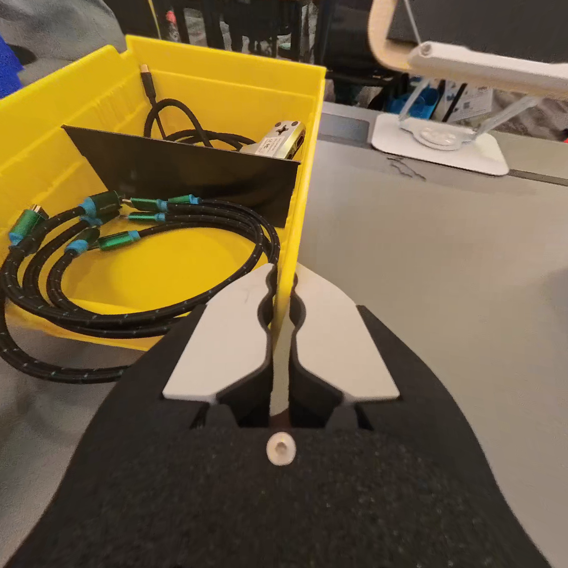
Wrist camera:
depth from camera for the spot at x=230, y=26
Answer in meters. Close to 2.027m.
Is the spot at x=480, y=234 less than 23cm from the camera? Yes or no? no
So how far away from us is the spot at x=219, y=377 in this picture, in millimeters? 67mm from the camera.
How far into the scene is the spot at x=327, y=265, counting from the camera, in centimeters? Roughly 26.1cm.
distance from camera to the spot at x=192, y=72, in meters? I'd say 0.264m.
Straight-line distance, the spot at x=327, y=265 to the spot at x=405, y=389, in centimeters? It comes to 20.2cm.
